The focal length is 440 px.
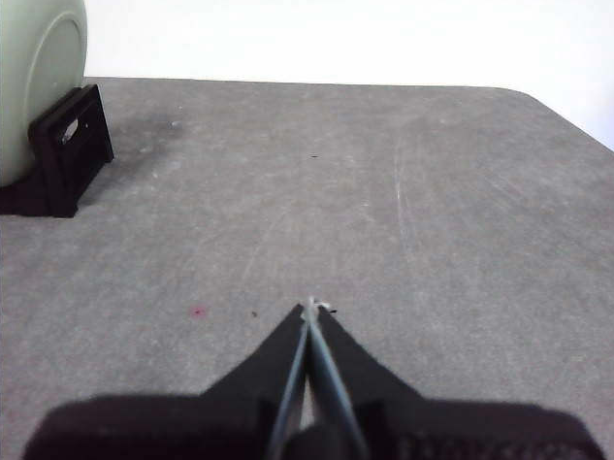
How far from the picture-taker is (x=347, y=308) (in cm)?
29.5

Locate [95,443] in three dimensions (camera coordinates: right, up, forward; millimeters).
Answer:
(-25, -25, 52)

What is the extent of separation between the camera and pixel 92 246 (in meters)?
0.339

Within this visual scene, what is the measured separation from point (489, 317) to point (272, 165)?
26.9cm

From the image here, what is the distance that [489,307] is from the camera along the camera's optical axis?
0.300 metres

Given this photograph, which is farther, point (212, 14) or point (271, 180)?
point (212, 14)

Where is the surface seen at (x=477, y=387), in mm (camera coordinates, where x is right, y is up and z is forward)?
(96, -89, 247)

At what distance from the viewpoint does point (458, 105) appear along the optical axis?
65.7 cm

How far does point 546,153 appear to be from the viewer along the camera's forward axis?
0.517 m

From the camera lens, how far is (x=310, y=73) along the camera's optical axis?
707mm

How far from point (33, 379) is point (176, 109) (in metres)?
0.432

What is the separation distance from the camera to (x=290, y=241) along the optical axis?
355 millimetres

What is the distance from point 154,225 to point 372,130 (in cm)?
31.3

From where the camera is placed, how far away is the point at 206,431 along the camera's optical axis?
0.052 m

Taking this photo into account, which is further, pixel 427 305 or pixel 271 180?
pixel 271 180

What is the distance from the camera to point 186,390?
0.239m

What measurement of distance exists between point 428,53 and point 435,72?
3.3 centimetres

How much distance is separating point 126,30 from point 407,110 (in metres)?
0.436

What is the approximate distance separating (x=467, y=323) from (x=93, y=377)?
0.227 meters

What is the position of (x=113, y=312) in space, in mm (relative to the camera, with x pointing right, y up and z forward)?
(-123, -53, 283)

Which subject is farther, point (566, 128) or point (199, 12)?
point (199, 12)

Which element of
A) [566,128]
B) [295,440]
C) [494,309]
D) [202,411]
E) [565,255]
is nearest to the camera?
[202,411]

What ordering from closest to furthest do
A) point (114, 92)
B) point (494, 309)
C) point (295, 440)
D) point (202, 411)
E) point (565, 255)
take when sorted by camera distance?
point (202, 411) → point (295, 440) → point (494, 309) → point (565, 255) → point (114, 92)
